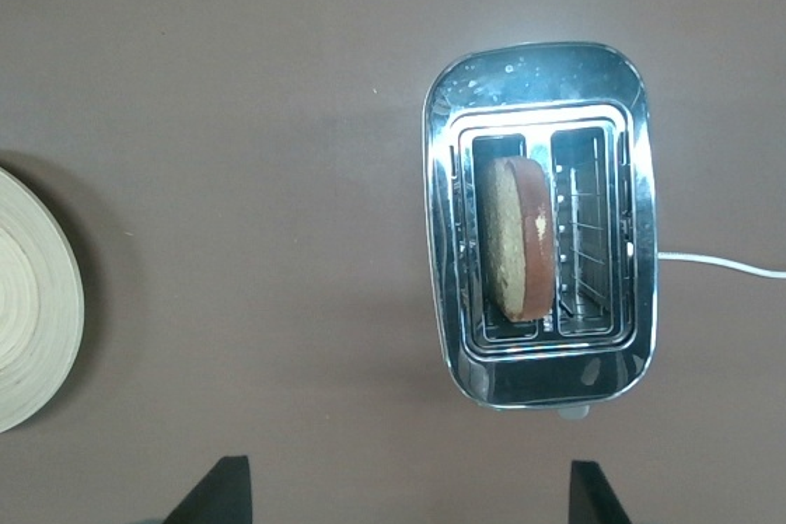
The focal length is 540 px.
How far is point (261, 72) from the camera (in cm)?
53.1
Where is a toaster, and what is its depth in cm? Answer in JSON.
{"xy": [540, 105], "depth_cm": 35.3}
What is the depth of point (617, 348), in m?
0.377
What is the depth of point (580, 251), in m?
0.458
